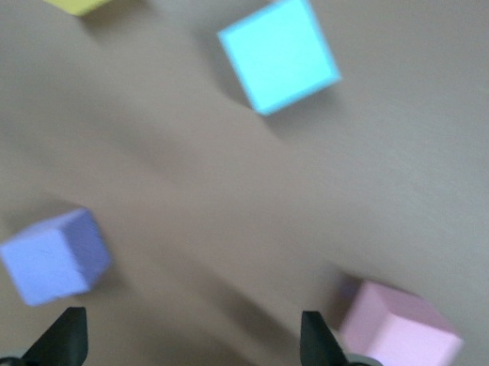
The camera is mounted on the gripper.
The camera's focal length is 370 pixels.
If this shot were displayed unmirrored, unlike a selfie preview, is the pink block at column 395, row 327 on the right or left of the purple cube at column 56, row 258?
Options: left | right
right
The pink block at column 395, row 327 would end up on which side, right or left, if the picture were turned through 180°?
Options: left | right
left
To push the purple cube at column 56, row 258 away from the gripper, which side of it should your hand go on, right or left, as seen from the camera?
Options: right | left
right
